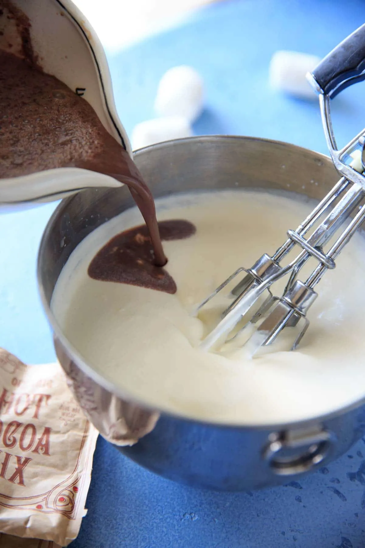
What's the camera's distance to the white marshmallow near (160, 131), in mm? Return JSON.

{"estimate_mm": 496}

